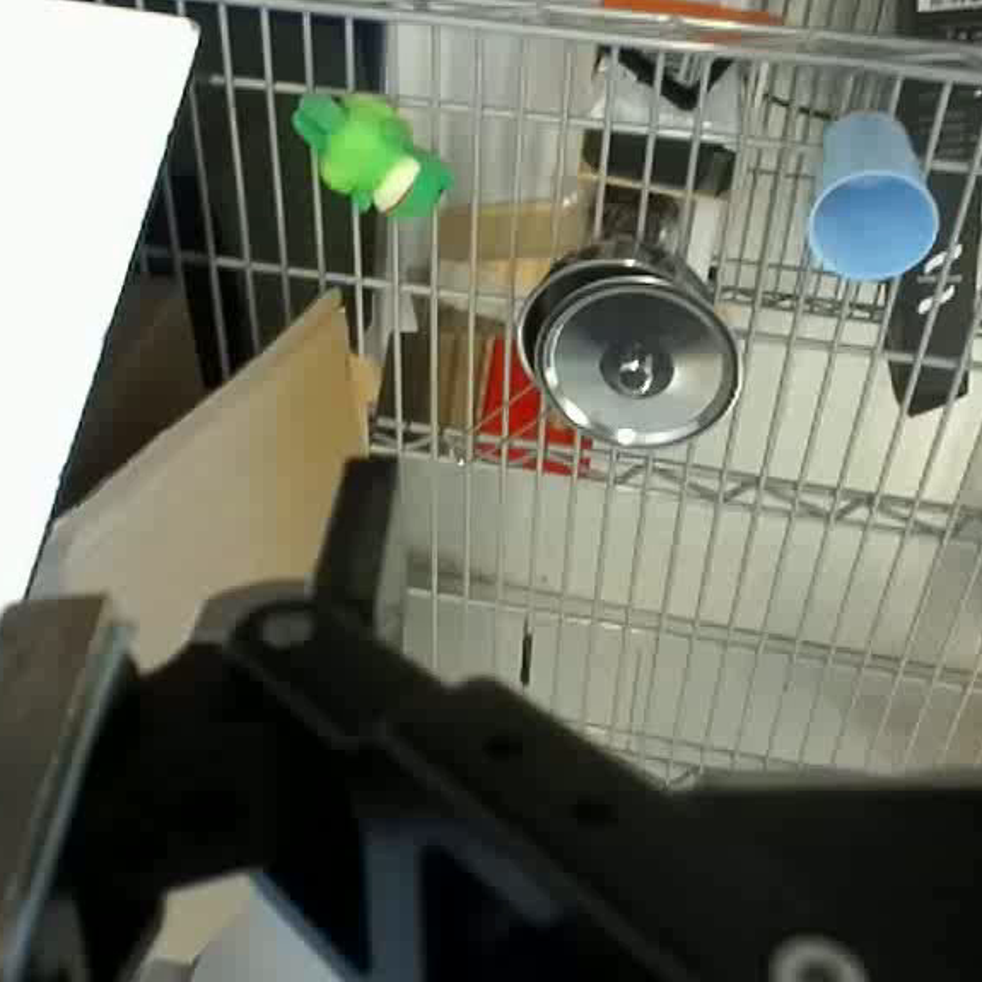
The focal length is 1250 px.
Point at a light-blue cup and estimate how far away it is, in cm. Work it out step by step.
Position in the image: (870, 163)
Edges: (862, 281), (893, 118)
Apparent span = sqrt((893 - 862)^2 + (281 - 118)^2) = 166 px
Actual span: about 7.1 cm
Distance from the camera = focal length * actual span / apparent span = 1250 * 7.1 / 166 = 53.5 cm
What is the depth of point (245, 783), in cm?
11.5
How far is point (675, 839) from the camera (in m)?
0.081
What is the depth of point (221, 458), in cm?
58.7
